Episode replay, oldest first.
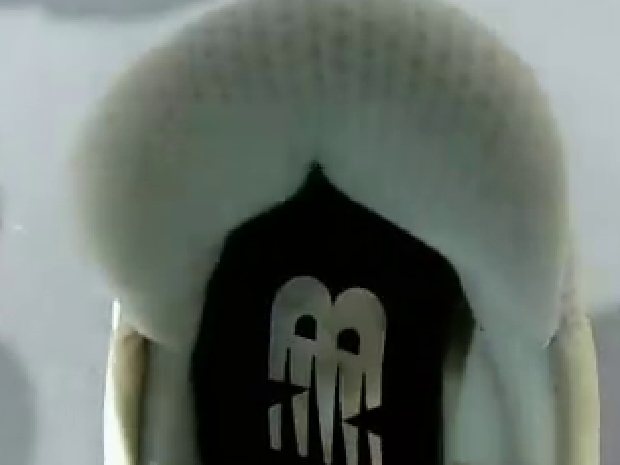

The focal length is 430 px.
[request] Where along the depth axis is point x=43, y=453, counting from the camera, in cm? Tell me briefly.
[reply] Roughly 13.2 cm from the viewpoint.
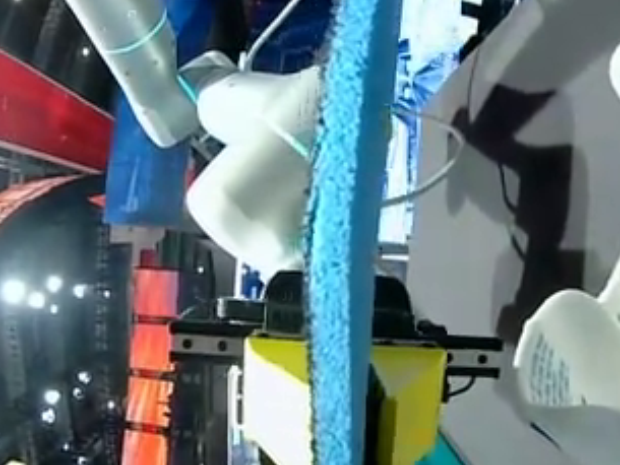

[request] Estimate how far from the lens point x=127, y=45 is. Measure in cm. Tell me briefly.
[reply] Its depth is about 47.5 cm.
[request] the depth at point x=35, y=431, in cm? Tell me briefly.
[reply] Point x=35, y=431 sits about 443.3 cm away.
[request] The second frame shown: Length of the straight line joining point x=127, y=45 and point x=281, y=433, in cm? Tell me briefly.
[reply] Roughly 53.5 cm in a straight line.
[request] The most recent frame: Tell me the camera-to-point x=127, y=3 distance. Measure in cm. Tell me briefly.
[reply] Looks like 42.4 cm.
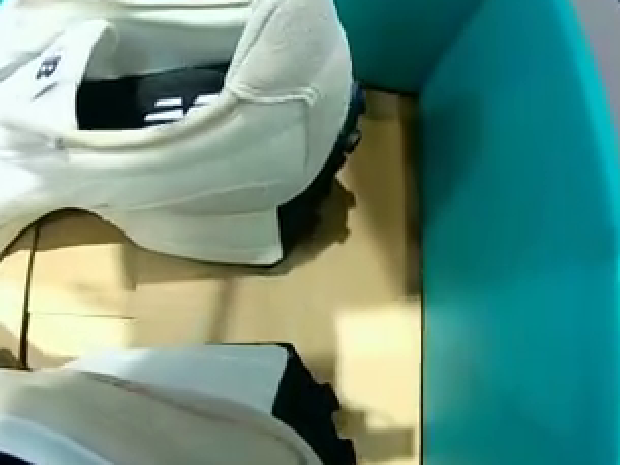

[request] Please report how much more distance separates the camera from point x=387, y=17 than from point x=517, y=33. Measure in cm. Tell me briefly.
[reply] Something like 5.1 cm.
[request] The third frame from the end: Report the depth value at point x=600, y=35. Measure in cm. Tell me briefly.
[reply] I'd estimate 17.5 cm.
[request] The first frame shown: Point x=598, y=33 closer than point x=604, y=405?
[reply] no
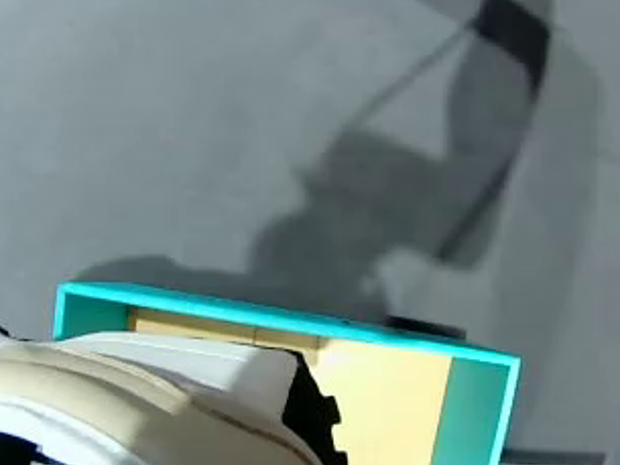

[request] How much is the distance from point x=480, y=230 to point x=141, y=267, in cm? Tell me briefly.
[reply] Looks like 37.2 cm.
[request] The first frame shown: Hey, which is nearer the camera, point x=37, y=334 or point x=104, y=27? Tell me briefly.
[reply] Point x=37, y=334 is in front.
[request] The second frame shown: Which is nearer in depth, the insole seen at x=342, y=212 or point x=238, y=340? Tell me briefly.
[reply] The nearer one is the insole seen at x=342, y=212.
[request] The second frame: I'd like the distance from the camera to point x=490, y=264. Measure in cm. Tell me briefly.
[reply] Its depth is about 49.4 cm.
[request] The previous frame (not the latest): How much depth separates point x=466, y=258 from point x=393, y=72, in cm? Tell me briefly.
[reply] Something like 6.2 cm.
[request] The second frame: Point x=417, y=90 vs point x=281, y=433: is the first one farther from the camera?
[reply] yes
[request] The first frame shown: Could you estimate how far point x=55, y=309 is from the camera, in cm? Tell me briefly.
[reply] About 14.9 cm.
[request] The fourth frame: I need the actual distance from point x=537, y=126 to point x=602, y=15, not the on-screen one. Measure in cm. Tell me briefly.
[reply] I'd say 28.5 cm.
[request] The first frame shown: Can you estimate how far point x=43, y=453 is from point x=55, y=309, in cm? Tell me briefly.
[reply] Roughly 5.8 cm.
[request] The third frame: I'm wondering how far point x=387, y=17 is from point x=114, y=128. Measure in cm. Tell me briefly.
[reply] Best guess: 13.5 cm.
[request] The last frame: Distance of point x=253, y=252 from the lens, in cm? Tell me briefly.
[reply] Its depth is about 44.5 cm.
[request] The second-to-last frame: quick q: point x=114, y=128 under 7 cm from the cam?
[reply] no
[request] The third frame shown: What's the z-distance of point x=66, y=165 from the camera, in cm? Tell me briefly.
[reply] Point x=66, y=165 sits about 11.9 cm away.
